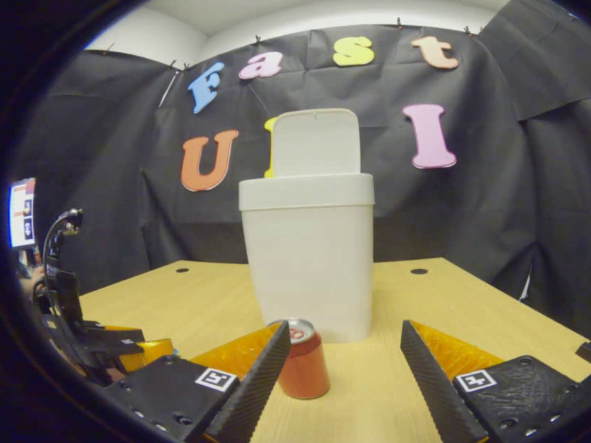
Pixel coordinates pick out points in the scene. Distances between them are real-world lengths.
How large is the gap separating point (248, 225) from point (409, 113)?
2.540ft

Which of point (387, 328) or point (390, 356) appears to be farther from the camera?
point (387, 328)

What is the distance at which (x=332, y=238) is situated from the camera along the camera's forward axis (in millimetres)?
299

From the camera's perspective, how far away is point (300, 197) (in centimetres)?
29.9

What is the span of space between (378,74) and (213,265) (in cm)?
116.1

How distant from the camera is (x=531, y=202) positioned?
502mm

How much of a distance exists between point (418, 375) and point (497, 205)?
862mm

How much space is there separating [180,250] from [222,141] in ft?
1.97

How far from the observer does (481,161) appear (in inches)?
24.21

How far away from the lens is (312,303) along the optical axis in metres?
0.32

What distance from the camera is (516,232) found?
551mm

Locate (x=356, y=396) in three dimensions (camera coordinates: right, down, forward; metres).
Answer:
(0.054, 0.238, 0.188)

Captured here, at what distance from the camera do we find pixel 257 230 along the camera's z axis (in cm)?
31.9

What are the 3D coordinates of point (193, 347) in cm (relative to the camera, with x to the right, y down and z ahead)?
(-19.8, 24.3, 31.8)

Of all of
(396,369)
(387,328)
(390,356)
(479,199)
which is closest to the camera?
(396,369)

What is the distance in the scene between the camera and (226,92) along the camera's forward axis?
3.120ft

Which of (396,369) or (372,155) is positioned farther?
(372,155)

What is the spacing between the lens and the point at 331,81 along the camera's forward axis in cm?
81.6

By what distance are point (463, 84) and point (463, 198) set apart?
0.58 metres

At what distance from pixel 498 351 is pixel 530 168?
0.82 m

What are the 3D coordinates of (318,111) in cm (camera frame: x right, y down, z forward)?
(3.8, -28.1, 45.8)

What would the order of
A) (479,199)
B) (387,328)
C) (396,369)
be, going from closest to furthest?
(396,369)
(387,328)
(479,199)

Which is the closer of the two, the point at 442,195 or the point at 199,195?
the point at 442,195
